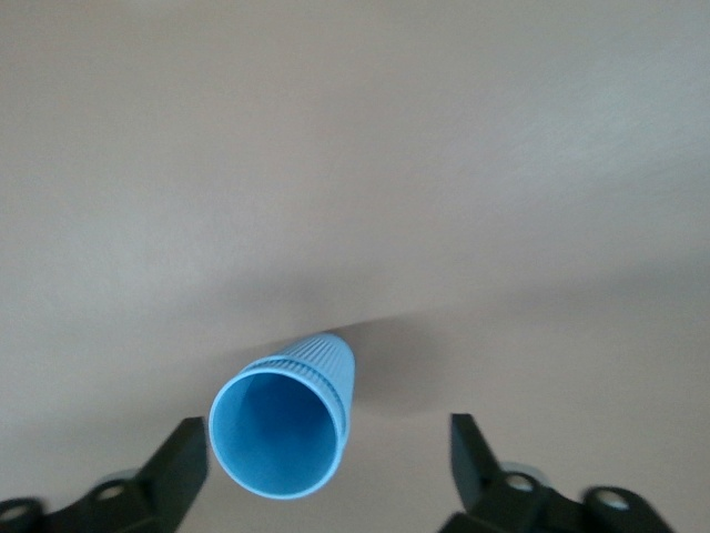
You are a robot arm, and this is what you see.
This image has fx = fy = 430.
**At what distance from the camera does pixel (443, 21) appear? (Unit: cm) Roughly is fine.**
33

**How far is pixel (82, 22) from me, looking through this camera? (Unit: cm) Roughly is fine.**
37

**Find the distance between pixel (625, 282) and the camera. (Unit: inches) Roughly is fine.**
13

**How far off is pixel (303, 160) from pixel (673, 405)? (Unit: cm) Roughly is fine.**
36

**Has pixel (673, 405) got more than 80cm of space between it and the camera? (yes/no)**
No

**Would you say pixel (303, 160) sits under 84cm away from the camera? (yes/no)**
Yes

